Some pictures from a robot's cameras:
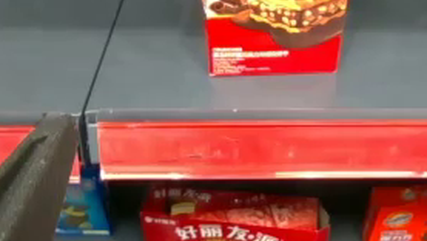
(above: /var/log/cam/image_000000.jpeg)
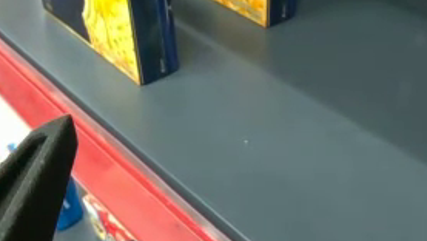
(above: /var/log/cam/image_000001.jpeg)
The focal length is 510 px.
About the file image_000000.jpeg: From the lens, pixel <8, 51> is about forty-two centimetres away.
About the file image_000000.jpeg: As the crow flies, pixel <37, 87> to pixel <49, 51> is five centimetres.
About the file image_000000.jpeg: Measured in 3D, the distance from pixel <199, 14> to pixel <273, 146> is seventeen centimetres.
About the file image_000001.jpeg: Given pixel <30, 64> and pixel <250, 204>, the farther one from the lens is pixel <30, 64>.
